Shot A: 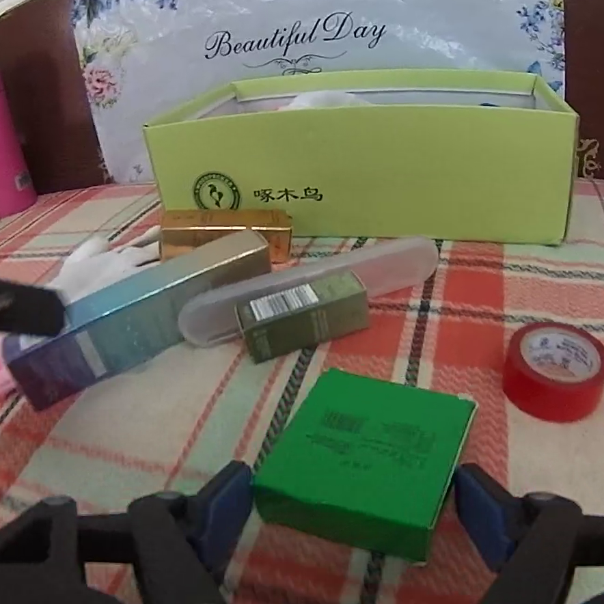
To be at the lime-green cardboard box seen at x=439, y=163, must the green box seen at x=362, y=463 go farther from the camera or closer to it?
farther
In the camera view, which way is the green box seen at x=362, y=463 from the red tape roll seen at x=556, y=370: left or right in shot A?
left
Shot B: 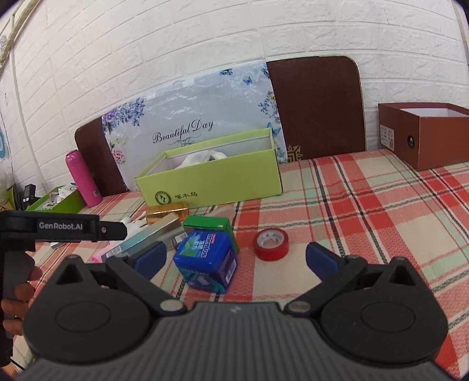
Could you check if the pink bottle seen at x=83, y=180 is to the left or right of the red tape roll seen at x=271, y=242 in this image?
left
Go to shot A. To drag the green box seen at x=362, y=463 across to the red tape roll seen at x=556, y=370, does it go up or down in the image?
up
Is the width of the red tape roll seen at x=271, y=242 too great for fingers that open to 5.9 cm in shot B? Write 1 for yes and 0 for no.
0
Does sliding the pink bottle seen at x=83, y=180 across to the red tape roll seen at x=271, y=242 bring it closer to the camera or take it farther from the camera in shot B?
closer
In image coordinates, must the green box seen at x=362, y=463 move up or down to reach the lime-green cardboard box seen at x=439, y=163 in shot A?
up
